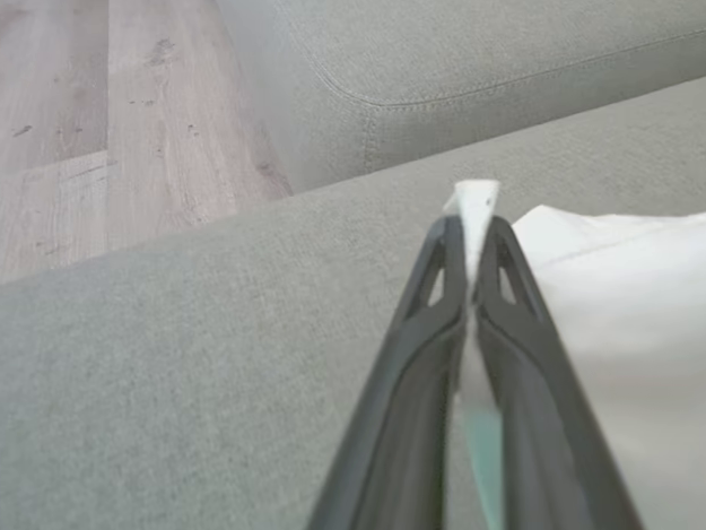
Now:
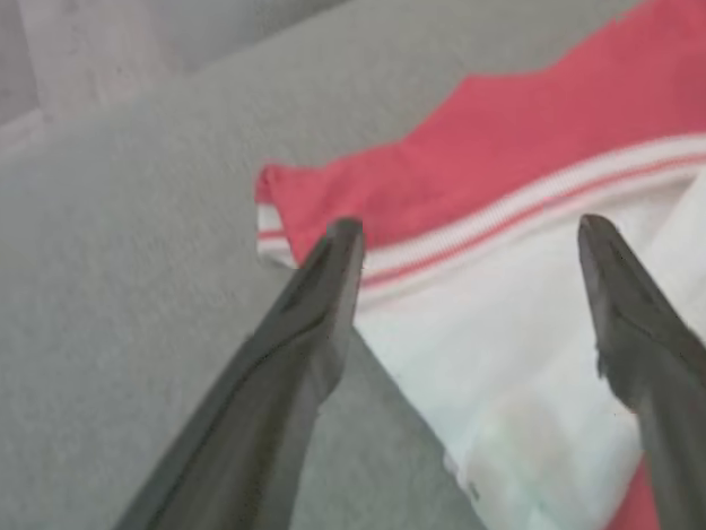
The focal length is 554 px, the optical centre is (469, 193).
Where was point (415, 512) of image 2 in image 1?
out of view
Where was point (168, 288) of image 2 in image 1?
[291, 469]
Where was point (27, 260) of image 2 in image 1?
[138, 393]
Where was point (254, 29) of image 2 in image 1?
[357, 146]
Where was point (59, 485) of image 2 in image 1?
out of view
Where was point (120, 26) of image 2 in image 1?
[199, 86]
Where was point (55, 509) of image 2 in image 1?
out of view
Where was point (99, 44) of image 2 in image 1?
[176, 100]
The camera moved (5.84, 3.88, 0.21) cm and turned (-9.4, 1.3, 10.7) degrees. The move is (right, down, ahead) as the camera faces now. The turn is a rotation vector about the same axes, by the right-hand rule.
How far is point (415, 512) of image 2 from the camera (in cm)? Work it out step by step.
In image 1: out of view, so can't triangulate
Depth: about 14.2 cm
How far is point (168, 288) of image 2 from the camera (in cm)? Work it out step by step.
In image 1: (291, 469)
Lens distortion: small
With the camera's turn undone = (291, 469) rotated by (9.4, -1.3, -10.7) degrees = (333, 392)
Disparity in x = 333 - 168 = 165 px
Pixels from centre = 333 - 469 = -136 px
Depth = (focal length * move right - pixels from centre * move ahead) / disparity = (554 * 5.84 - (-136) * 0.21) / 165 = (3235.36 - (-28.56)) / 165 = 3263.92 / 165 = 19.8 cm
